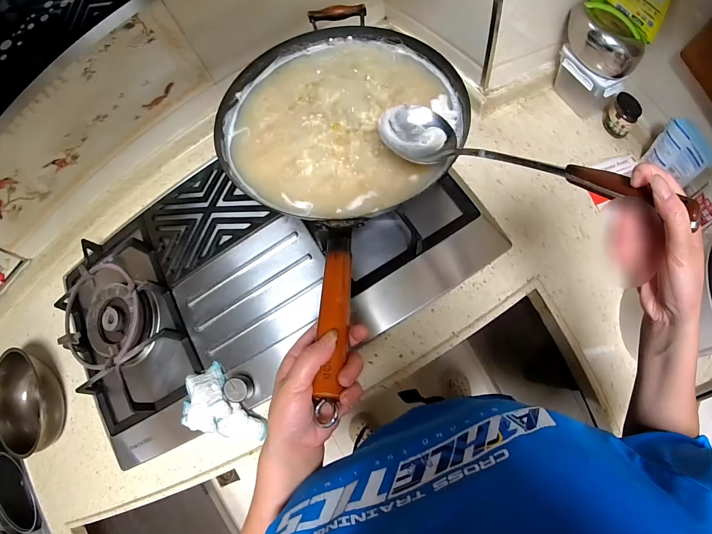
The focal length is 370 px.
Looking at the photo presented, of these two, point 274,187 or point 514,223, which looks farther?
point 514,223

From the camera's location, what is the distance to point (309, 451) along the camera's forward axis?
11.74 inches

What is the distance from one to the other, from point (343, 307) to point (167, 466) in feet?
1.464

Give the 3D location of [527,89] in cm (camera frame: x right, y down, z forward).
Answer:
(34.7, -34.9, 61.0)

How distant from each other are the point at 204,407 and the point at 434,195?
48.7 cm

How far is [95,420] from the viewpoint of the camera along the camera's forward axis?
0.521 metres

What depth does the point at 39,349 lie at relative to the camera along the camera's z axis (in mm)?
577

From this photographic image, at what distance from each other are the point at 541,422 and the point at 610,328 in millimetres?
377

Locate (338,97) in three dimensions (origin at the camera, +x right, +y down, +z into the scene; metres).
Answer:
(-0.018, -0.235, 0.471)

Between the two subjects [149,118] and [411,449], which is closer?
[411,449]

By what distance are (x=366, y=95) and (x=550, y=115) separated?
1.297 ft

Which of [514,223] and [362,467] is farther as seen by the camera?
[514,223]

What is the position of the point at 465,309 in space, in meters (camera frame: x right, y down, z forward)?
(0.163, 0.060, 0.525)

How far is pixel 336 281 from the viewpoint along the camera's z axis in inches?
13.92

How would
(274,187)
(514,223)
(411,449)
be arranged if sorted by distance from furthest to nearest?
(514,223) > (274,187) > (411,449)

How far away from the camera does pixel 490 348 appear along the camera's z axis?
122.0 centimetres

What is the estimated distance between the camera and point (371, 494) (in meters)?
0.241

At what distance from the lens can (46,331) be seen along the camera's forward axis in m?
0.587

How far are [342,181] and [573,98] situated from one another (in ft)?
1.773

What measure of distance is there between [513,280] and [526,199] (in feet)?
0.468

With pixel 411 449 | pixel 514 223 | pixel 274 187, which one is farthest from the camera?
pixel 514 223

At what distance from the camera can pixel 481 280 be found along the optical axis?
1.757 ft

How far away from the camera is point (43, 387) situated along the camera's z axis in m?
0.481
